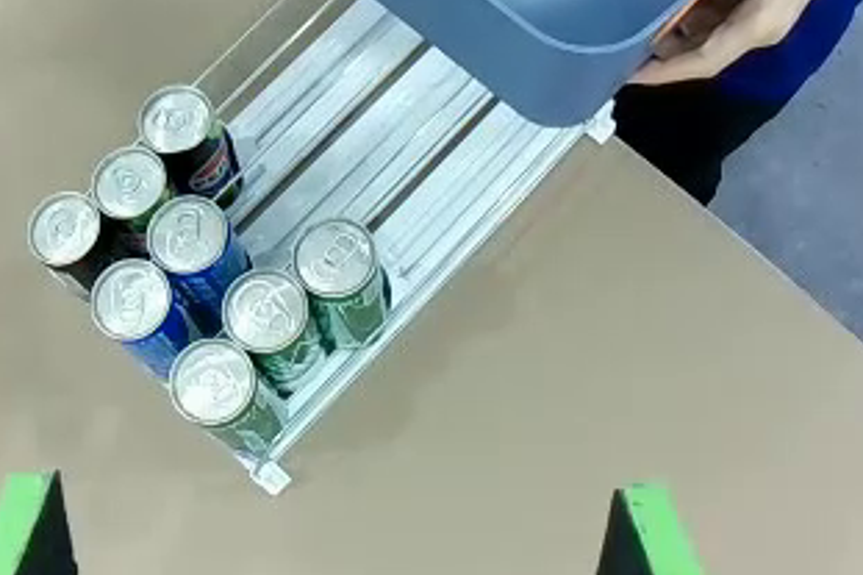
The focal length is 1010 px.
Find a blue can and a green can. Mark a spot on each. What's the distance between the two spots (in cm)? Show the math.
Blue can: at (140, 312), depth ≈ 60.7 cm
Green can: at (342, 276), depth ≈ 60.1 cm
Offset across the image ≈ 12.4 cm
Depth offset = 60.7 - 60.1 = 0.6 cm
Total distance = sqrt(offset across the image^2 + depth offset^2) = sqrt(12.4^2 + 0.6^2) = 12.4 cm
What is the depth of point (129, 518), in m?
0.70
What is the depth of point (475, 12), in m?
0.48
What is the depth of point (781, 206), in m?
1.62
